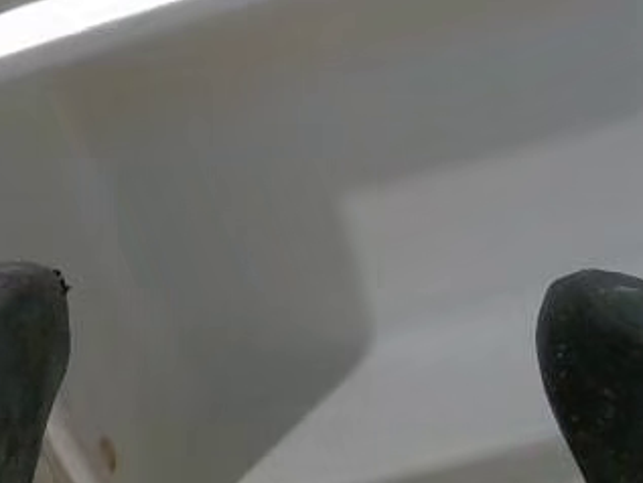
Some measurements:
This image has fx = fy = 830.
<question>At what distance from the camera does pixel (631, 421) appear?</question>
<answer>Around 8.2 cm.</answer>
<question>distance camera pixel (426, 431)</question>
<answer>Around 35.3 cm.</answer>
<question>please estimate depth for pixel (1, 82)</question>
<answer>Around 22.7 cm.</answer>
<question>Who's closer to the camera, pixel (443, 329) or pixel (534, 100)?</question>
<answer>Pixel (534, 100).</answer>
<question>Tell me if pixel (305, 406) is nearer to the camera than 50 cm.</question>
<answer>Yes.</answer>
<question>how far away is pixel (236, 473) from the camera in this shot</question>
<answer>Around 35.6 cm.</answer>
